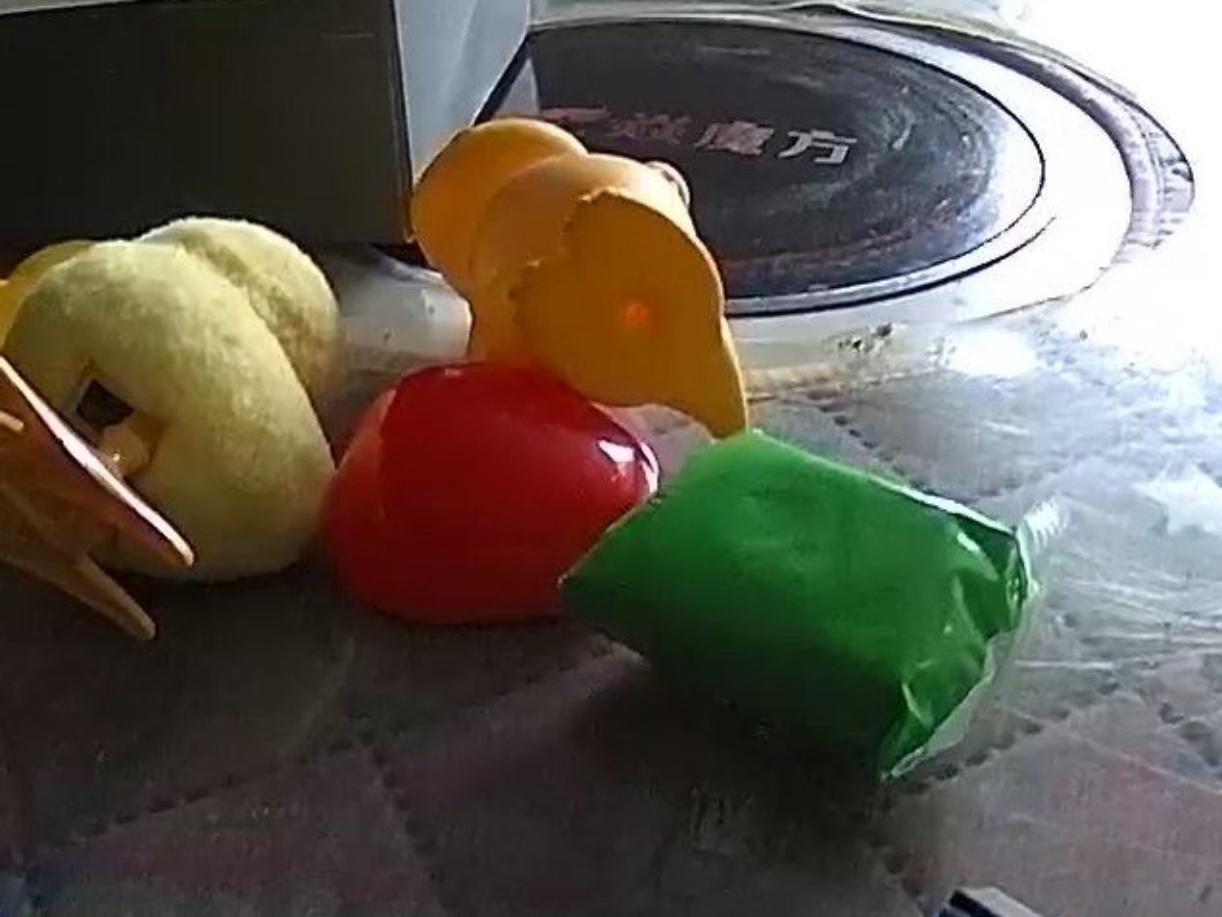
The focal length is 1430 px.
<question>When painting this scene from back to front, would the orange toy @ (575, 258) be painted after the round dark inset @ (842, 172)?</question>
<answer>Yes.</answer>
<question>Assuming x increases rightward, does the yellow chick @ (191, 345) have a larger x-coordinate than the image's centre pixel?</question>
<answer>No.</answer>
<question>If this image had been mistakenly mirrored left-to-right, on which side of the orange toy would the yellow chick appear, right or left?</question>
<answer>Right.</answer>
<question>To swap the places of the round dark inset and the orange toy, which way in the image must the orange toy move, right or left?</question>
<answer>Right.</answer>
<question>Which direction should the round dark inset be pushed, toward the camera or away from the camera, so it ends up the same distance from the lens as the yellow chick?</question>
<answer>Toward the camera.</answer>
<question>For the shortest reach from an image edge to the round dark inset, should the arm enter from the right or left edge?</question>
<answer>Right.</answer>
